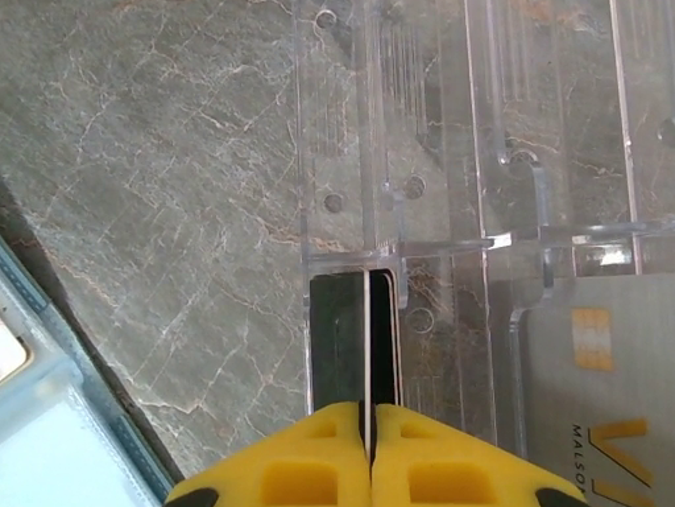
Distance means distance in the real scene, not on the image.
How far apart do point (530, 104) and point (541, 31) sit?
26 mm

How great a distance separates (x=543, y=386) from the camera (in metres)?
0.104

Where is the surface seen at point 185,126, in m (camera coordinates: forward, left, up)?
(0.174, 0.050, 0.042)

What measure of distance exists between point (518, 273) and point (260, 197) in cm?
8.7

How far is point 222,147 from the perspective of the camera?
0.564ft

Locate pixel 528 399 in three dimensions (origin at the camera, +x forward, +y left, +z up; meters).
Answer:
(0.107, -0.040, -0.031)

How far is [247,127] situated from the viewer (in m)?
0.172

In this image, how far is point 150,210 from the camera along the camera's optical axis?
0.568 feet

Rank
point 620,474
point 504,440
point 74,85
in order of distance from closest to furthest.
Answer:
point 620,474 < point 504,440 < point 74,85

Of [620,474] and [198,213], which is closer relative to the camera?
[620,474]

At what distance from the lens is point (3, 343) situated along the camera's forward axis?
16.4cm

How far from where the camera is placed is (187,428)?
168mm

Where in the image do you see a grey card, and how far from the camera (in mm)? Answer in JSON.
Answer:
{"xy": [659, 425], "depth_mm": 81}

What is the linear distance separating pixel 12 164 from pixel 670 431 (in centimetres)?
19.9

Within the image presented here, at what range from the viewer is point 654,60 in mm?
160

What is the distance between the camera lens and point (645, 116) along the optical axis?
0.159 metres

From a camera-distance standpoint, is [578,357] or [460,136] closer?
[578,357]

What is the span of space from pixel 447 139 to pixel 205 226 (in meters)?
0.084

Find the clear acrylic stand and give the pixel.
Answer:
(476,123)
